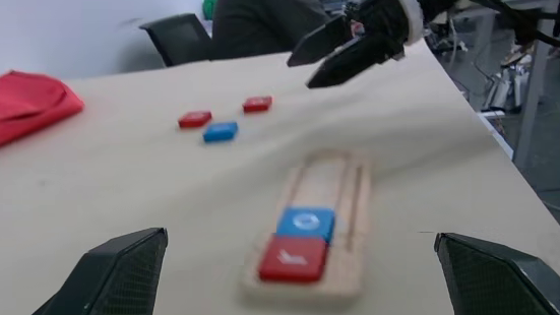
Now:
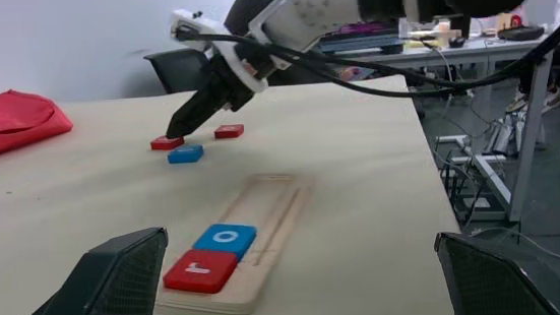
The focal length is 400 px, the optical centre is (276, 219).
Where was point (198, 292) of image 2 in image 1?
[296, 282]
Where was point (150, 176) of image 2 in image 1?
[190, 157]
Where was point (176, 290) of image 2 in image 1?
[272, 280]
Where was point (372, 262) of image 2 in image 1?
hidden
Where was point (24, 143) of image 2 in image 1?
[39, 128]
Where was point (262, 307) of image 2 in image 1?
[366, 294]
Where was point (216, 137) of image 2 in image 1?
[246, 112]
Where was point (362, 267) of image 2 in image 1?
hidden
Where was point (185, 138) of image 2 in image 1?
[213, 114]
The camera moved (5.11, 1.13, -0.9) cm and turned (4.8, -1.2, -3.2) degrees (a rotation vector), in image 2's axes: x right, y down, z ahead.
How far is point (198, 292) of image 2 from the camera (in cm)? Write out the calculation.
Same point in image 1: (296, 282)
Lens distortion: small
Corrected for the turn = (296, 282) rotated by (-4.8, 1.2, 3.2) degrees = (300, 318)
Shift in x = 300 - 198 = 102 px
Pixels from centre = 300 - 276 = 24 px
Depth = (focal length * move right - pixels from centre * move ahead) / shift = (400 * 5.11 - 24 * (-0.9)) / 102 = (2044 - (-21.6)) / 102 = 2065.6 / 102 = 20.3 cm
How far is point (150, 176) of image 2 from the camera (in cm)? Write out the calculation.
Same point in image 1: (190, 157)
Lens distortion: small
Corrected for the turn = (190, 157) rotated by (-4.8, 1.2, 3.2) degrees = (202, 187)
Shift in x = 202 - 150 = 52 px
Pixels from centre = 202 - 276 = -74 px
Depth = (focal length * move right - pixels from centre * move ahead) / shift = (400 * 5.11 - (-74) * (-0.9)) / 52 = (2044 - 66.6) / 52 = 1977.4 / 52 = 38.0 cm
